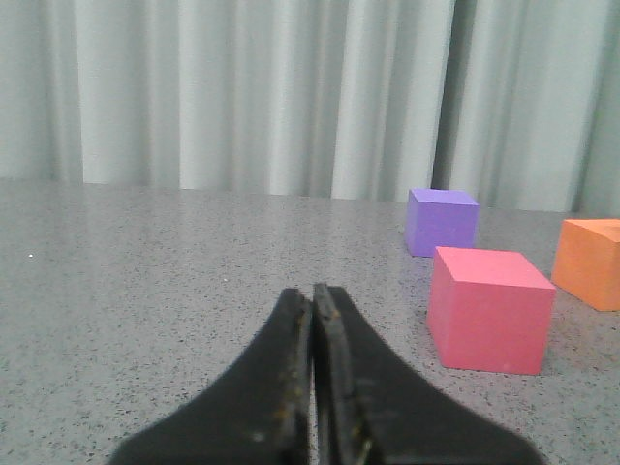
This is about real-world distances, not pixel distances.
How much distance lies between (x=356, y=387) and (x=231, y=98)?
68.3cm

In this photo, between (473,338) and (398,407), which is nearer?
(398,407)

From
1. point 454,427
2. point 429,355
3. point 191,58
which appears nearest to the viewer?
point 454,427

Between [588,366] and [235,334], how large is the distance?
0.767ft

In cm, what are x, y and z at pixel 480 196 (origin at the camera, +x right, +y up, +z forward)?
(26.2, 2.3, 73.8)

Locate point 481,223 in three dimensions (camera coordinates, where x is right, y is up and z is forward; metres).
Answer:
(0.224, -0.016, 0.624)

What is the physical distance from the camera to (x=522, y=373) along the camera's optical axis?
0.985ft

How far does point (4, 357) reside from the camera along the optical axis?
28.8 cm

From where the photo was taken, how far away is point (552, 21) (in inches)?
26.20

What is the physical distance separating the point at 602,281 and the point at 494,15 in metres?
0.410

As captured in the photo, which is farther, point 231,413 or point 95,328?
point 95,328

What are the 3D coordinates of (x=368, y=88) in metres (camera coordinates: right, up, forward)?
(0.083, 0.175, 0.682)

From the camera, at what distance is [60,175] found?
74.9 centimetres

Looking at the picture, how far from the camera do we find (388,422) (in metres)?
0.062

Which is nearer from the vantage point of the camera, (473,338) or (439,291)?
(473,338)

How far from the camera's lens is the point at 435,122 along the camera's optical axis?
689mm

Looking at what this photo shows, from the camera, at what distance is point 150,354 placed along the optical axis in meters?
0.299

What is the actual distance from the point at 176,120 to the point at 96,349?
0.468 m

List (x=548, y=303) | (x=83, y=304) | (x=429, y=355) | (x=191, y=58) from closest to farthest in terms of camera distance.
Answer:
1. (x=548, y=303)
2. (x=429, y=355)
3. (x=83, y=304)
4. (x=191, y=58)

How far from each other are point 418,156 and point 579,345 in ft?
1.335

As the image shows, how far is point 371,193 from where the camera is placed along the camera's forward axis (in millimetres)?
736

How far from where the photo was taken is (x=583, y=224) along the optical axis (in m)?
0.417

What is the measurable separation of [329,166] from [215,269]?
0.347 metres
